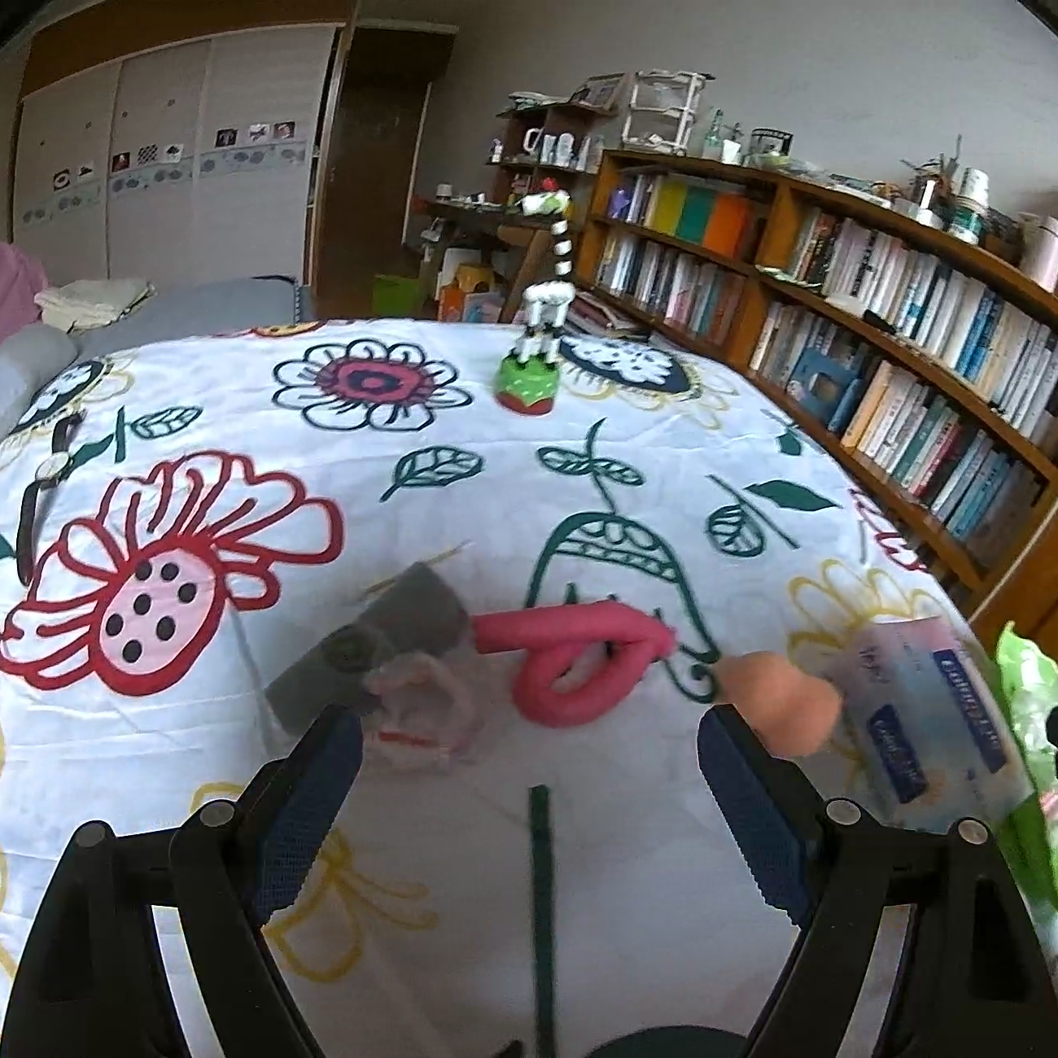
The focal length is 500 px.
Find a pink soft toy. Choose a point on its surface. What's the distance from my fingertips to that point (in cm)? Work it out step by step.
Where the fingertips would meet: pixel (532, 705), depth ≈ 13.1 cm
Pink soft toy: pixel (554, 633), depth ≈ 19.3 cm
Ahead = object depth − fingertip depth = 19.3 − 13.1 = 6.2 cm
Right of the fingertips ≈ 0.8 cm
Down from the fingertips ≈ -1.2 cm
Distance = √(ahead² + right² + down²) = √(6.2² + 0.8² + (-1.2)²) = 6.4 cm
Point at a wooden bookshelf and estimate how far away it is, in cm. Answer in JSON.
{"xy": [784, 196], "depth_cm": 77.5}
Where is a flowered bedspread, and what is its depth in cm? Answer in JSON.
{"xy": [251, 483], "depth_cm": 24.4}
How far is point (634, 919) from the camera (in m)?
0.141
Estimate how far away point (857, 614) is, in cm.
27.8
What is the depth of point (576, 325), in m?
1.571
